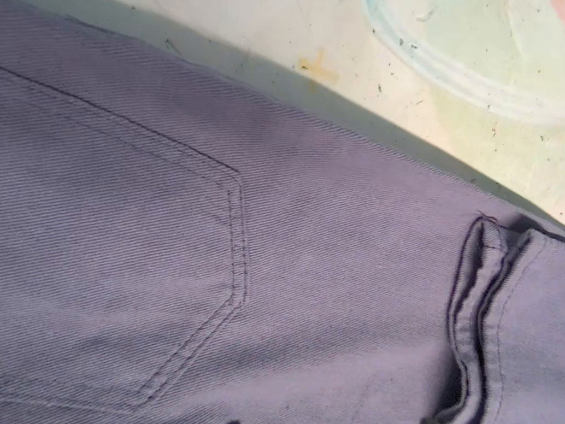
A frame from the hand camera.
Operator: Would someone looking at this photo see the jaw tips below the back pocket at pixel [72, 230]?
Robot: Yes.
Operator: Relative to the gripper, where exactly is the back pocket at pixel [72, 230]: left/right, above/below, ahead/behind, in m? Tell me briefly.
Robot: About 0.109 meters left, 0.011 meters up and 0.072 meters forward.
